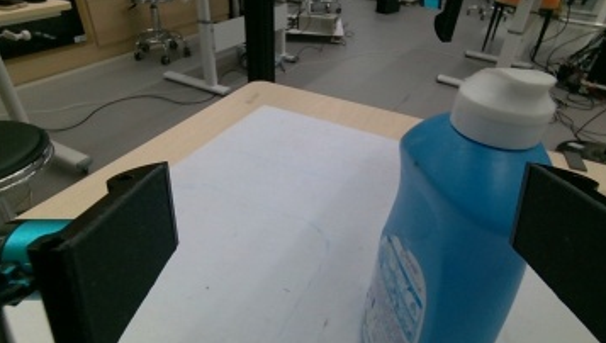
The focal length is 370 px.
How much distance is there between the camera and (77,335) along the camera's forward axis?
0.207ft

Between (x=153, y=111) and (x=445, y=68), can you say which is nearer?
(x=153, y=111)

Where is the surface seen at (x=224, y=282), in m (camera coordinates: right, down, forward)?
(-0.060, 0.086, 0.285)

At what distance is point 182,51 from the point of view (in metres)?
2.688

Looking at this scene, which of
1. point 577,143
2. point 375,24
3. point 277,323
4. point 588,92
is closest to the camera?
point 277,323

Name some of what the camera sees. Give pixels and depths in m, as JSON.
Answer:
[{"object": "bottle", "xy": [452, 247], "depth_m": 0.140}]

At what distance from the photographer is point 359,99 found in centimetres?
222.0

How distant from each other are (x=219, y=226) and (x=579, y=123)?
2420 millimetres

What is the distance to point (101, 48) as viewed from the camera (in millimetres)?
2454

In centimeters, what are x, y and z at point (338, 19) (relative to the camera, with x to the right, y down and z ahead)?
(31.5, -134.0, 322.9)

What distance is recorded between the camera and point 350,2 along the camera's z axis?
4609 mm

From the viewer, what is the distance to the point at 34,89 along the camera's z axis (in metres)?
2.107

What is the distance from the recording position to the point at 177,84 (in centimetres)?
226.0

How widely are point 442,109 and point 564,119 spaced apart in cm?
70.0

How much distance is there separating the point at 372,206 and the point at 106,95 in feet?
6.985

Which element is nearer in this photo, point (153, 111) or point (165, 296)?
point (165, 296)

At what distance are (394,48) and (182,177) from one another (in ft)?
10.029

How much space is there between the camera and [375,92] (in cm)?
231.0
